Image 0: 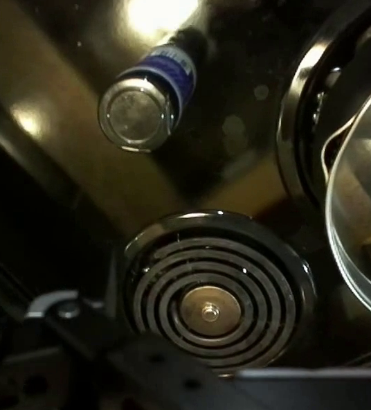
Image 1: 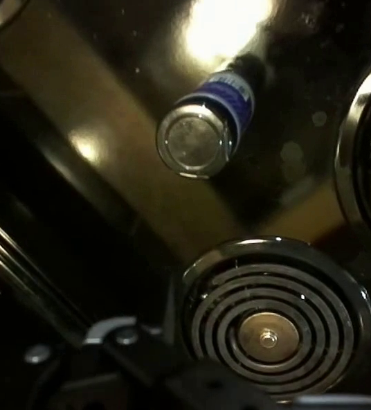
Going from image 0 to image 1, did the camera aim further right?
No
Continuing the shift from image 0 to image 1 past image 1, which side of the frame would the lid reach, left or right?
Right
